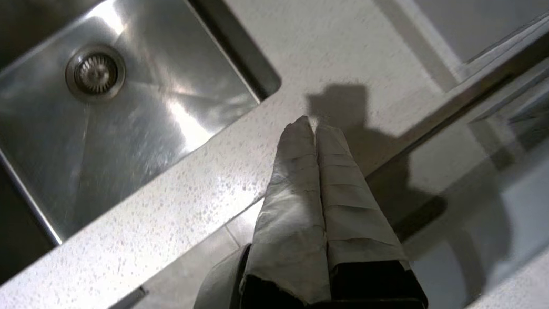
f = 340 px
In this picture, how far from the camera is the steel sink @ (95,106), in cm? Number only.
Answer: 64.6
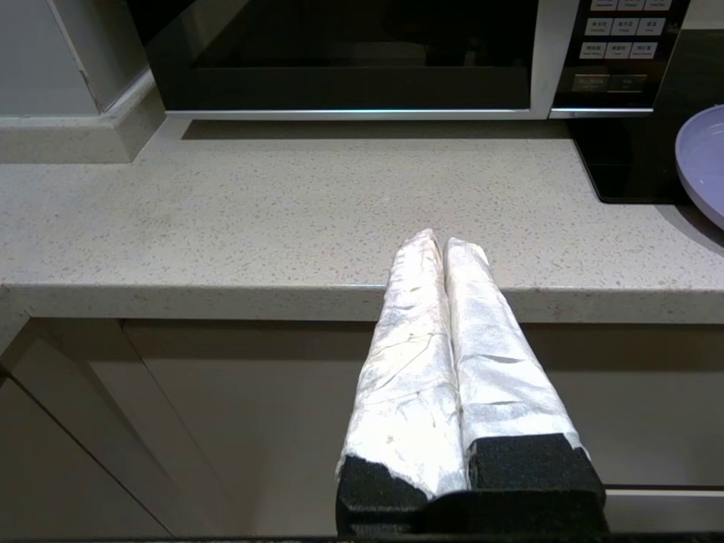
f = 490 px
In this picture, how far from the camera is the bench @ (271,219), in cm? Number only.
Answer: 43.3
